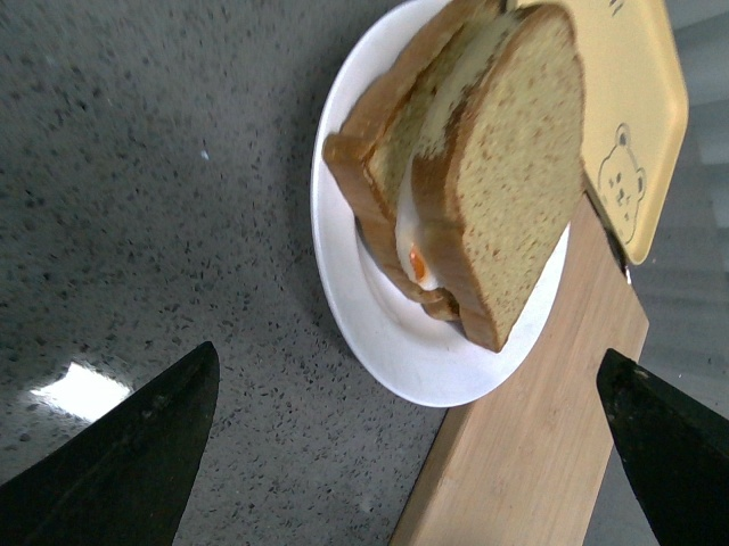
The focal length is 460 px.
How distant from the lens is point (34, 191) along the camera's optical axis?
0.133m

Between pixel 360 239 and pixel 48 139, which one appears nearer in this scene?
pixel 48 139

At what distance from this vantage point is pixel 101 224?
14.5 cm

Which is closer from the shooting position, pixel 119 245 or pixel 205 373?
pixel 205 373

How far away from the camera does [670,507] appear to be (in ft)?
0.264

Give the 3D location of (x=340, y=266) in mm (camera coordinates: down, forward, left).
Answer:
(-5, 181, 9)

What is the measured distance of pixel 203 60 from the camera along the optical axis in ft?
0.537

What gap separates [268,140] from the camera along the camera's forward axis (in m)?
0.183

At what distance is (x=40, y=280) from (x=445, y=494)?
0.223 metres

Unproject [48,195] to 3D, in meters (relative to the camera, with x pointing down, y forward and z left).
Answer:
(-0.025, 0.135, 0.095)

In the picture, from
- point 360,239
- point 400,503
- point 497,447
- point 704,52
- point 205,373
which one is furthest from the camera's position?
point 704,52

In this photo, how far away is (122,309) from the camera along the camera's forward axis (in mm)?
151

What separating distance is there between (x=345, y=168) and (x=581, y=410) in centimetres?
30.7

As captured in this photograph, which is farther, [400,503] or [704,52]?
[704,52]

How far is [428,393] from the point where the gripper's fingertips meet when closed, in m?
0.122

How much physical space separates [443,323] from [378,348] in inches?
2.58

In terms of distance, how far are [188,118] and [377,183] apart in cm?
7.1

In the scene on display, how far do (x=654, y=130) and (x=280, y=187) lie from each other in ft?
1.523

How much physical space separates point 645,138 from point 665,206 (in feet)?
0.350

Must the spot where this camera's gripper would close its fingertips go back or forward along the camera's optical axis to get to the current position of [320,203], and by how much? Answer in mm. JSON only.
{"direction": "forward", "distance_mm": 66}

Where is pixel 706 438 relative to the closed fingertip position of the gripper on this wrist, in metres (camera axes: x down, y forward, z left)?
(0.007, -0.029, -0.045)

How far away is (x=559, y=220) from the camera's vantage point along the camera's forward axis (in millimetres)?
244

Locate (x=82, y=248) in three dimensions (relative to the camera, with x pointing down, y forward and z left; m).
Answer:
(-0.010, 0.142, 0.088)

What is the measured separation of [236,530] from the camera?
185mm

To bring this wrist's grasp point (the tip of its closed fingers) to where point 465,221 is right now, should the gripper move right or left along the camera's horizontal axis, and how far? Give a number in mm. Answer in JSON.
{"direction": "right", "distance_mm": 25}

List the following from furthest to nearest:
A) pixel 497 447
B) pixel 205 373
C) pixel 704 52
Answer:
pixel 704 52, pixel 497 447, pixel 205 373

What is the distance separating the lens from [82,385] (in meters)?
0.144
